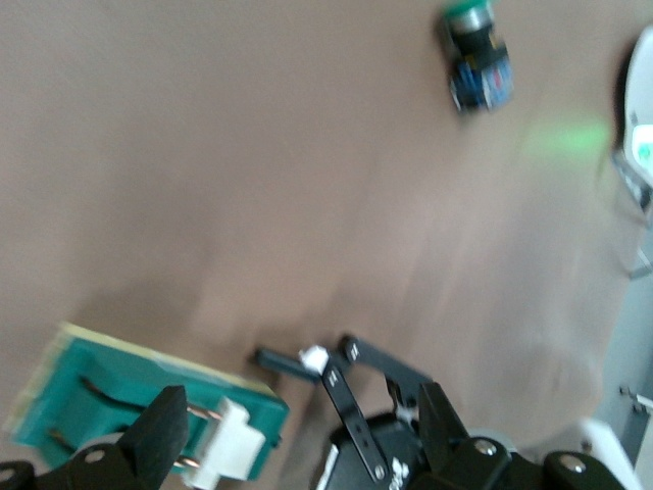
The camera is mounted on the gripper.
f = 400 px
Operator: In terms of depth, which comes first from the camera: the point at [165, 317] or the point at [318, 451]?
Robot: The point at [165, 317] is nearer the lens.
Operator: Could you check which is nearer to the camera, the point at [554, 61] or the point at [216, 293]?
Robot: Going with the point at [216, 293].
Operator: Could you estimate how much farther the point at [632, 255] is from the camera than the point at [336, 219]? No need to be exact.
Robot: 323 millimeters, approximately.
Operator: How far off is the point at [331, 137] from whoever took this picture? No need to be exact.
Robot: Depth: 244 millimeters.
Operator: Estimate, in the real 3D scene, the distance from the point at [554, 61] to the point at [331, 137]. No need to be exact.
Robot: approx 280 millimeters
Operator: Between the point at [318, 451] and the point at [632, 255], what's the distance? No need to be exact.
Robot: Approximately 562 millimeters.
Operator: Determine the distance from the point at [216, 293] to the point at [165, 317]. No need to be exact.
Robot: roughly 29 millimeters
